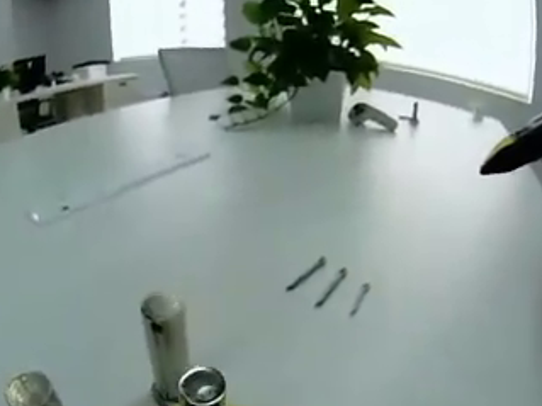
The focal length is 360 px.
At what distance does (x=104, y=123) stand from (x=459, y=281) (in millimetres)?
858

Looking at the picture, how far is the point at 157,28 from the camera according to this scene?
3.350 meters

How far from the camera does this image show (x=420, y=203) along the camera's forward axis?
44.9 cm

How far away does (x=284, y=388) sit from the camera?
7.26 inches

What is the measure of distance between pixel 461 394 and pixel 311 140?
0.573 m

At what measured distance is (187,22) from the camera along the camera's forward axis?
314.5 centimetres

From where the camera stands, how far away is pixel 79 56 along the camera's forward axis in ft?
13.589

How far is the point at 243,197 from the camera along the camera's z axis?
0.421 meters

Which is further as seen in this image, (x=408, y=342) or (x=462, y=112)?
(x=462, y=112)

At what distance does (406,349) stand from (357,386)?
0.168 ft

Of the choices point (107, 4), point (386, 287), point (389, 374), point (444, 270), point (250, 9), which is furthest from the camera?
point (107, 4)

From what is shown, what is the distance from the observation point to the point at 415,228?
37.9cm

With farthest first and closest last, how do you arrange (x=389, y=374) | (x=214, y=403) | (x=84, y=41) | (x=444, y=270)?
1. (x=84, y=41)
2. (x=444, y=270)
3. (x=389, y=374)
4. (x=214, y=403)

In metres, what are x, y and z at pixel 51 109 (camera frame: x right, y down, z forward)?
(-2.311, -1.111, 3.315)

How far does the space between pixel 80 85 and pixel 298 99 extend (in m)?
2.619

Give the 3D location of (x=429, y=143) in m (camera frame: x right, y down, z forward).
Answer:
(0.376, -0.147, 0.787)

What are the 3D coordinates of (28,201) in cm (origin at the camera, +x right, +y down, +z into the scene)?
(-31.5, -1.1, 39.6)

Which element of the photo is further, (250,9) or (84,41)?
(84,41)

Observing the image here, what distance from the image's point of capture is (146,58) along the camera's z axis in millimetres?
3536

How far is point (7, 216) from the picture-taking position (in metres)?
0.355

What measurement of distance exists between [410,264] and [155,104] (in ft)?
3.307

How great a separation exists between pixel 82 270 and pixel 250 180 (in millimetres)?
256

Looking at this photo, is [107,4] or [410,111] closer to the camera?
[410,111]
